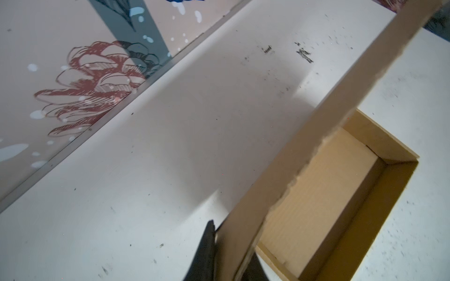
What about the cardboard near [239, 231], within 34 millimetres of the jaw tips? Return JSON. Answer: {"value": true}
